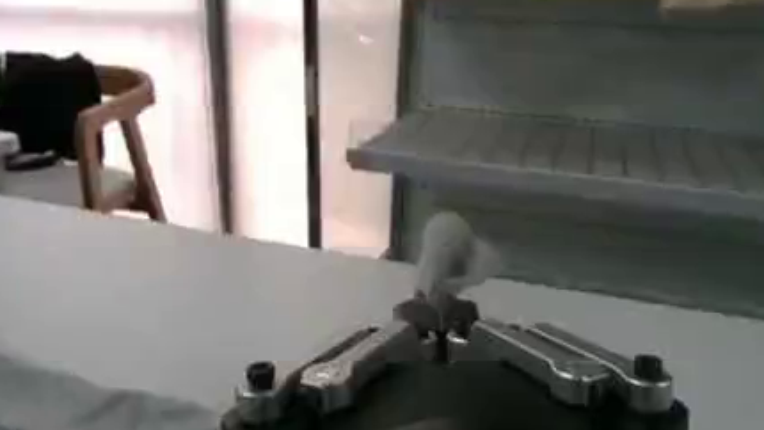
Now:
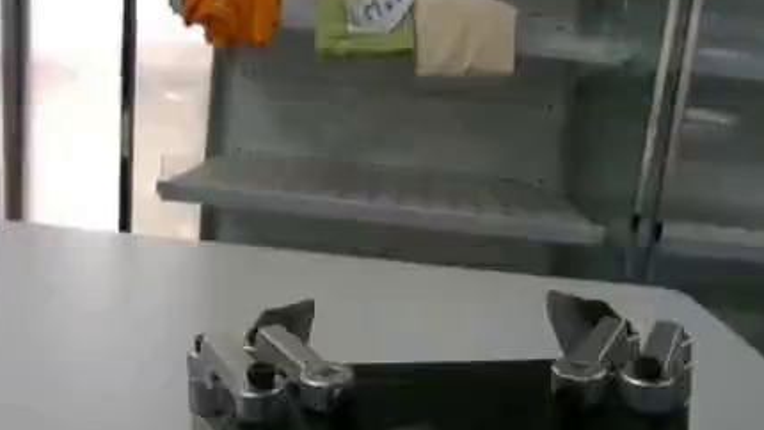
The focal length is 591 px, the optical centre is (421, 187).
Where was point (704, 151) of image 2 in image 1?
out of view
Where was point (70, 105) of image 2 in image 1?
[266, 64]
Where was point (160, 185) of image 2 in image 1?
[349, 153]
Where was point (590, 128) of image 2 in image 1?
out of view
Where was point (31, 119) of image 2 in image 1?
[233, 80]
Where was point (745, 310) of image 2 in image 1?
out of view
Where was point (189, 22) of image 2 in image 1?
out of view
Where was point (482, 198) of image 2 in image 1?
[739, 166]
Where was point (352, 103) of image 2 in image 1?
[562, 48]
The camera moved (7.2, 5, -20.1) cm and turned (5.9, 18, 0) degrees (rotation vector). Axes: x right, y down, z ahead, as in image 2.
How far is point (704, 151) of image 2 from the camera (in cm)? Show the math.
In image 1: out of view, so can't triangulate
Depth by eye ≈ 147.7 cm
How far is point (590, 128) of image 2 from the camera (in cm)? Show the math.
In image 1: out of view, so can't triangulate
Depth by eye ≈ 140.5 cm
